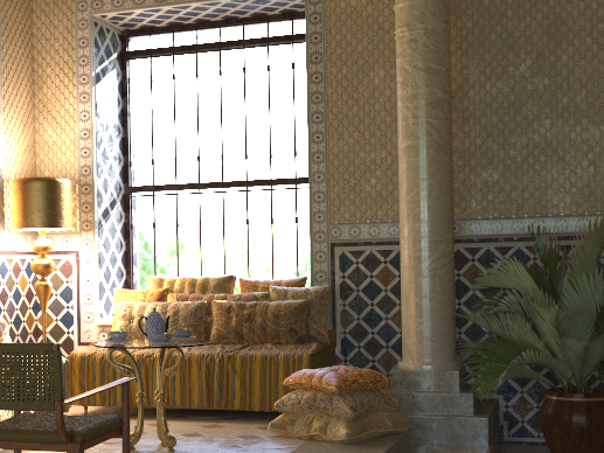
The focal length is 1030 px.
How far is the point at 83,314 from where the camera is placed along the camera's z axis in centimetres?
1309

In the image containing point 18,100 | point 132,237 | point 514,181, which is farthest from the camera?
point 132,237

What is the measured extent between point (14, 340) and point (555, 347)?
648 cm

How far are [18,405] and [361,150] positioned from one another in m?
6.88

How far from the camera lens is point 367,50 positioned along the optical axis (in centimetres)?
1234

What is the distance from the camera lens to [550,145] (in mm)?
11816

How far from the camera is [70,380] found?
38.3ft

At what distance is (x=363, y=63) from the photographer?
12.4 m

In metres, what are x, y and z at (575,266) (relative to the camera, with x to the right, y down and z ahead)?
(2.64, 0.40, 10.41)

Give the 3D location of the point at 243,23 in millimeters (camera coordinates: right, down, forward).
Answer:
(-780, -2672, 13769)

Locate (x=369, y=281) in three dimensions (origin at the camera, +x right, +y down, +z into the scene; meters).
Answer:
(0.78, 0.65, 12.24)

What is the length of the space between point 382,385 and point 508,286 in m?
1.77

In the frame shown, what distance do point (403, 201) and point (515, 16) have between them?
251 centimetres

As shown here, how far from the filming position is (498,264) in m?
11.9

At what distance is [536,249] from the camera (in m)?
10.7

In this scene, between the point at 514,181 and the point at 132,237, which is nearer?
the point at 514,181

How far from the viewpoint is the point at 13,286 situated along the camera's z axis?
498 inches

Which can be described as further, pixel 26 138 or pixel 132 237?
pixel 132 237

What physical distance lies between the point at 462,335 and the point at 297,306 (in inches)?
75.0

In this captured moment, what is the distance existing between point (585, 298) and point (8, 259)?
6772 millimetres

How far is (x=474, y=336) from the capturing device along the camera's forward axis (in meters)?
11.9

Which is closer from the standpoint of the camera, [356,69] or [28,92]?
[356,69]

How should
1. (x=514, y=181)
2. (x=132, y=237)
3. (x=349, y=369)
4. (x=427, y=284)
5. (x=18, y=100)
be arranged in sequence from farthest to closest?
(x=132, y=237) → (x=18, y=100) → (x=514, y=181) → (x=427, y=284) → (x=349, y=369)
